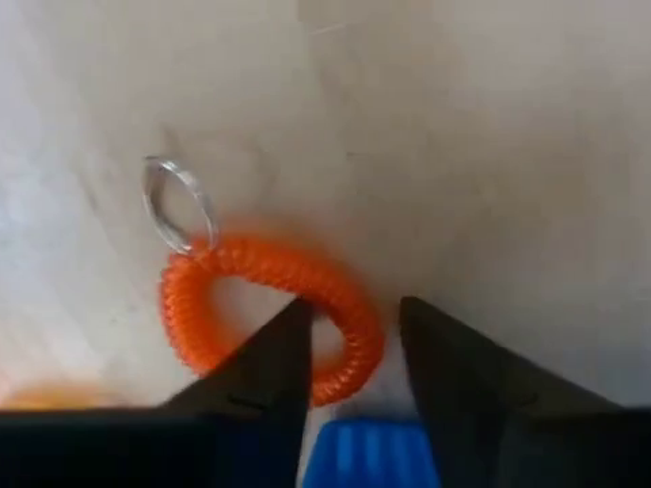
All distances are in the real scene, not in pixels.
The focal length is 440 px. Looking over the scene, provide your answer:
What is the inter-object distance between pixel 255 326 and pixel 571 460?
78 millimetres

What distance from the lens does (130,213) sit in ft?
0.325

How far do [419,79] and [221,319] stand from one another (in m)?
0.073

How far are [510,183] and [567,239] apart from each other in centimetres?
2.0

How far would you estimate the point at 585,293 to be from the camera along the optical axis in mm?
105

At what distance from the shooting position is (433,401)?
87mm

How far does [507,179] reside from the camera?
9.4 centimetres

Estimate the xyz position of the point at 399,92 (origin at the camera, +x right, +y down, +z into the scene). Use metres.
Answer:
(0.014, -0.030, 0.086)

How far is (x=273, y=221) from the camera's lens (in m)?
0.099

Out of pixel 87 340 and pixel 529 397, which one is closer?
pixel 529 397

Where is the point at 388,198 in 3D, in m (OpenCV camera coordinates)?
(0.014, -0.010, 0.096)

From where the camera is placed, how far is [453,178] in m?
0.094

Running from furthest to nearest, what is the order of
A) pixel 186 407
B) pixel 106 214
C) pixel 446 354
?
pixel 106 214, pixel 446 354, pixel 186 407

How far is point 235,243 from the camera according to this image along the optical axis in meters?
0.099

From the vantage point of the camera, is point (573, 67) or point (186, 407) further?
point (573, 67)

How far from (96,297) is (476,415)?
9.2cm

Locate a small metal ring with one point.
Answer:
(179, 204)

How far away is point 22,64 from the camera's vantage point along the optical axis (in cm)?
8.6
